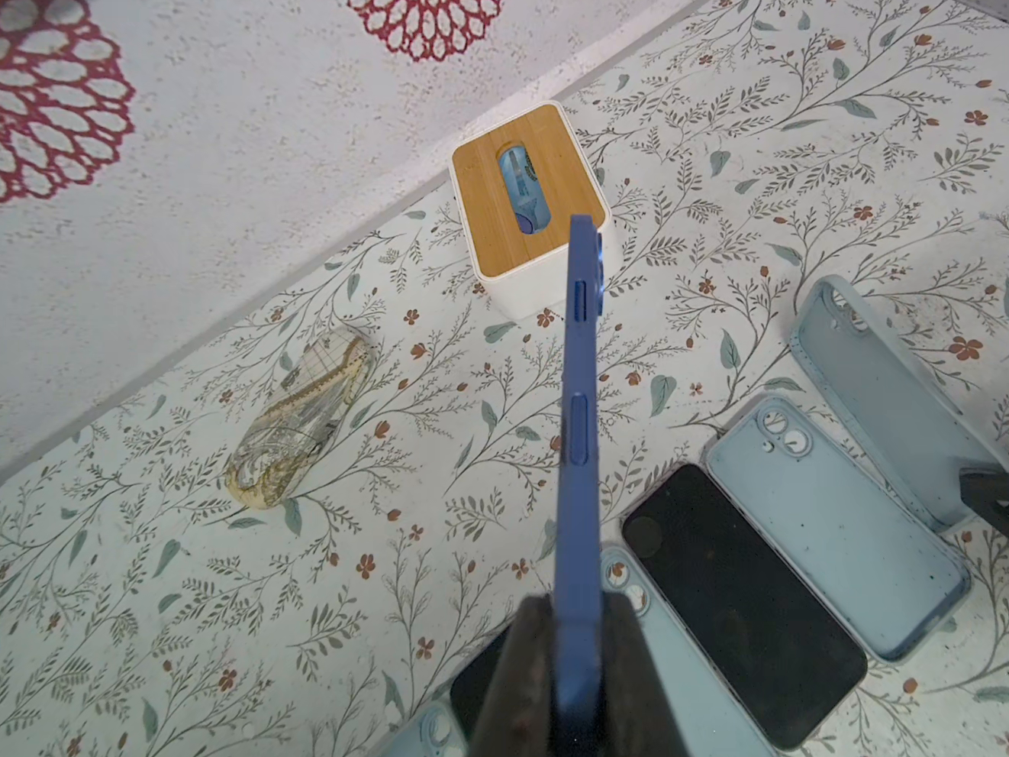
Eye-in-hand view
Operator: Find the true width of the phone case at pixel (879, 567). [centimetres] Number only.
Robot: 7.5
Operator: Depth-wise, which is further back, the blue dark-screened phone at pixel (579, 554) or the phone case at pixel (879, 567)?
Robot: phone case
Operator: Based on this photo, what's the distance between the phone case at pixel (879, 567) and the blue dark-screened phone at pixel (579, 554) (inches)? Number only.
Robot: 12.1
